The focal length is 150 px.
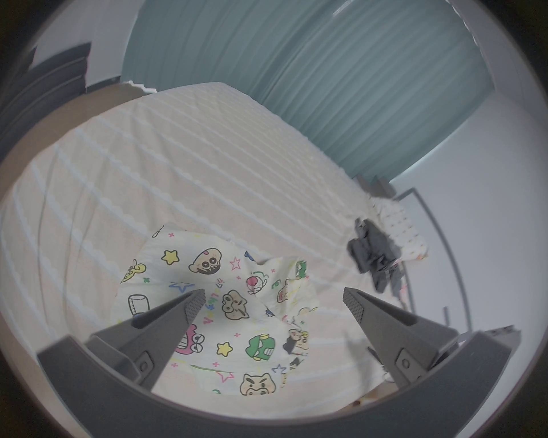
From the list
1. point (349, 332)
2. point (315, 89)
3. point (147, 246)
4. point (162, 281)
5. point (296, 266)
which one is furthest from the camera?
point (315, 89)

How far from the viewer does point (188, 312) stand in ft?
0.233

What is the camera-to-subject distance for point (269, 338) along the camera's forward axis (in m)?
0.189

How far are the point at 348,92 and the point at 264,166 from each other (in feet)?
3.934

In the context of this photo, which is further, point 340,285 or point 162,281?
point 340,285

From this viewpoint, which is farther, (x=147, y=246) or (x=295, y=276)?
(x=295, y=276)

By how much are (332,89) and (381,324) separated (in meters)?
1.510

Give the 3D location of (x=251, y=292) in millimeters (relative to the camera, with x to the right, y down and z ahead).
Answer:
(-35, 121, 226)

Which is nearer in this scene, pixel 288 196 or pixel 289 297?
pixel 289 297

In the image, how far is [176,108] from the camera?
392 mm

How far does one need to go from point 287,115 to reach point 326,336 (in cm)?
149.6

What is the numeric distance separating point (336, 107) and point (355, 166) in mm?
684

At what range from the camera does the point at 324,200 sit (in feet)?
2.091

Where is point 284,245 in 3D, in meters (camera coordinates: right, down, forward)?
(0.028, 0.065, 0.362)

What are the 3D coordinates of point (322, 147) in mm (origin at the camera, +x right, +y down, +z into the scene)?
(494, -723, 1367)

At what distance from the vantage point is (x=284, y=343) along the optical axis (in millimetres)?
192

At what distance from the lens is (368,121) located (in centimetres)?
108.4

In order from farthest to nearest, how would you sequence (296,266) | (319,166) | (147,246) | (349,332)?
(319,166), (349,332), (296,266), (147,246)

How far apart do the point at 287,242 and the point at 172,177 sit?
0.311 meters

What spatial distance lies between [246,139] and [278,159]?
150mm

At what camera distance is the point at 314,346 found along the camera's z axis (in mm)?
257

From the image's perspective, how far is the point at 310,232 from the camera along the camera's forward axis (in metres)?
0.453

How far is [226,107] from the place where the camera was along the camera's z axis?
1.955ft
